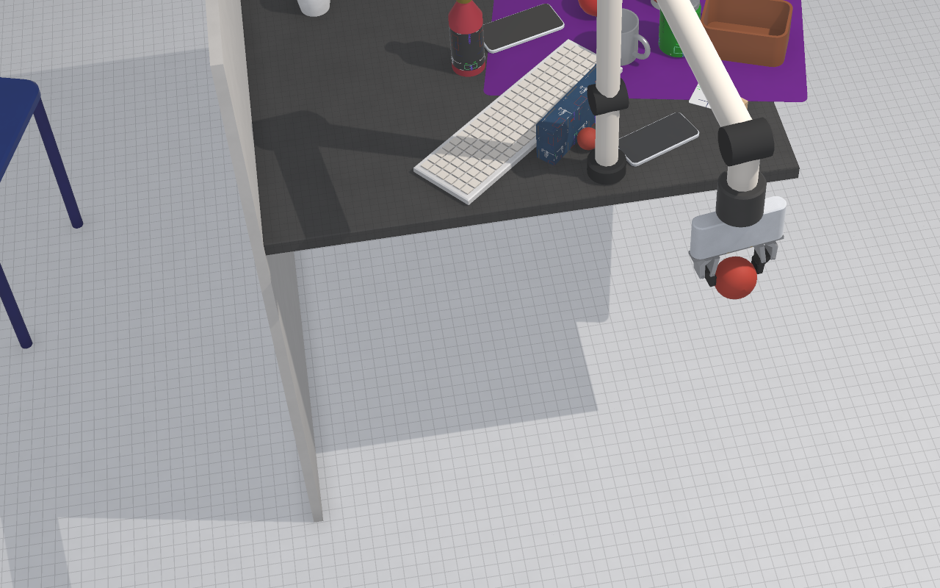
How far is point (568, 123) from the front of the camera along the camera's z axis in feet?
9.532

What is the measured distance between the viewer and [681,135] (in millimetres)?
2958

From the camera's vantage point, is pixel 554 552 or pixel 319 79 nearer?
pixel 319 79

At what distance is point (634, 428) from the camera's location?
3.620 m

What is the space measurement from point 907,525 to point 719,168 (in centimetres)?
98.7

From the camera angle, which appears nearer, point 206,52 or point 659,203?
point 659,203

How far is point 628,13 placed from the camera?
3081 millimetres

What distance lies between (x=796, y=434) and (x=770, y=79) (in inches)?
35.26

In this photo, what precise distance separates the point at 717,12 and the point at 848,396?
0.983m

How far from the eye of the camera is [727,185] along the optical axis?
2.182 meters

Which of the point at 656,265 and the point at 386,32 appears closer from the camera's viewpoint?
the point at 386,32

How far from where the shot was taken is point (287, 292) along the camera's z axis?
3.417 metres

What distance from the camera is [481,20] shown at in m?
3.019

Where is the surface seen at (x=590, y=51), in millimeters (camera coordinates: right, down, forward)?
(227, -455, 3104)

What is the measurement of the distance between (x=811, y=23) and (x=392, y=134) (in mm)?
1833

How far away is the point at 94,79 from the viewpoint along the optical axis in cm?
443.9

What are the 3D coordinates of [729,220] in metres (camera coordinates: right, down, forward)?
(0.345, -0.098, 2.202)
